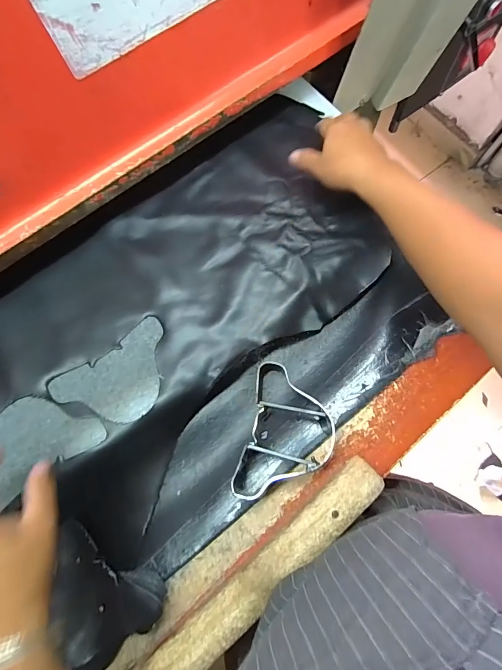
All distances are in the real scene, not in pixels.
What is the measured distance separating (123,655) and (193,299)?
0.380 metres

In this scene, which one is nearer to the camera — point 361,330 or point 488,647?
point 488,647

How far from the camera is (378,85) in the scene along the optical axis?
1.844 ft

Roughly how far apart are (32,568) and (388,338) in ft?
1.362

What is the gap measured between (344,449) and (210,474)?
0.161 metres

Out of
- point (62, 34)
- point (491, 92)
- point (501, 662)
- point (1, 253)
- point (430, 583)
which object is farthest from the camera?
point (491, 92)

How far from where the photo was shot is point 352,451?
0.425 m

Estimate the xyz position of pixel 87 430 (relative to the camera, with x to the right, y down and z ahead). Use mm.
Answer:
(-186, 108, 433)

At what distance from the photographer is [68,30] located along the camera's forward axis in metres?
0.298

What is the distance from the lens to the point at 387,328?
0.456 meters

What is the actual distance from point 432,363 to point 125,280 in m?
0.403

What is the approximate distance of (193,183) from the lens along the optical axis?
1.619 feet

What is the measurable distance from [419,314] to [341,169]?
21.1 cm

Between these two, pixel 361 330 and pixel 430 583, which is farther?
pixel 361 330

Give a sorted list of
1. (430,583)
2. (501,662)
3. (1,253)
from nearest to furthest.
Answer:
(501,662)
(430,583)
(1,253)

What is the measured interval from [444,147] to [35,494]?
2084mm

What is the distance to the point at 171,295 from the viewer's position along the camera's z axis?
458mm

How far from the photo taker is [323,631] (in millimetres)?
231

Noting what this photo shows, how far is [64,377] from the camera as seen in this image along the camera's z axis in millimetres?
449

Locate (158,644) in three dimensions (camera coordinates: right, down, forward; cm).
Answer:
(-9.0, 30.4, 38.2)

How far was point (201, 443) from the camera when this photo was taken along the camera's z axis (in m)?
0.451

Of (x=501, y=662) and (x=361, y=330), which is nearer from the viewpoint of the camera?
(x=501, y=662)

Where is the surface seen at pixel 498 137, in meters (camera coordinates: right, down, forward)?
(1.094, -0.874, 1.466)
